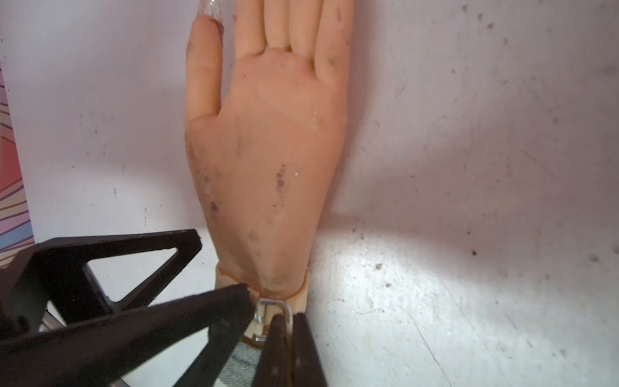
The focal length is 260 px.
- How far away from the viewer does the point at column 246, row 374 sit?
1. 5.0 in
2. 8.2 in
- 1.
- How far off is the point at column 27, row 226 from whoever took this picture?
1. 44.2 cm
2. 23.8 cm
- 1.
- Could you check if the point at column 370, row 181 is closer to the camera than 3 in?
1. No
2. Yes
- 1.
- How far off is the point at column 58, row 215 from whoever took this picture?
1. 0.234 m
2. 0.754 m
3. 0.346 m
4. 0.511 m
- 3.
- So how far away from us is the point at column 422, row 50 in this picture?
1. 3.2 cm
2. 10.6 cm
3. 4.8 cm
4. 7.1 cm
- 2.
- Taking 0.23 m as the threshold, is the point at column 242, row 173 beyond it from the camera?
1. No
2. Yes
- 1.
